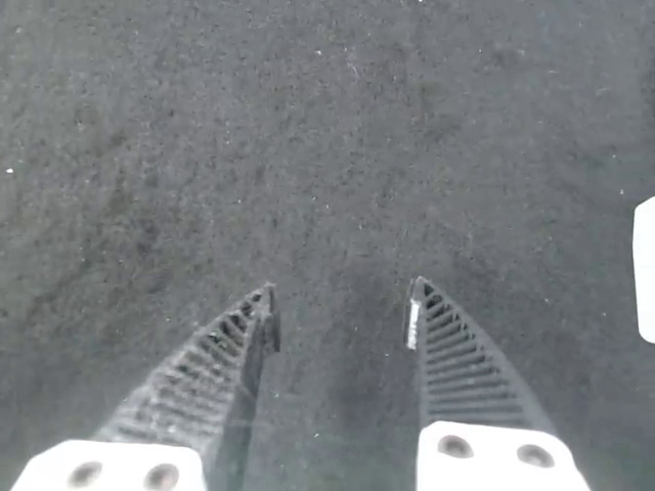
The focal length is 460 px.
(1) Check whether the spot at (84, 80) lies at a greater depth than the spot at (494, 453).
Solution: Yes
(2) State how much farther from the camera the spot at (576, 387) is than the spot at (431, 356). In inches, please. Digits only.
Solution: 1.6
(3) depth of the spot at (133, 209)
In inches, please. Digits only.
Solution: 6.6
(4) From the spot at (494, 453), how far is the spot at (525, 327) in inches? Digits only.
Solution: 3.3
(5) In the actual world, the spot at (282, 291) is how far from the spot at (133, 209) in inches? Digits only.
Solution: 2.4
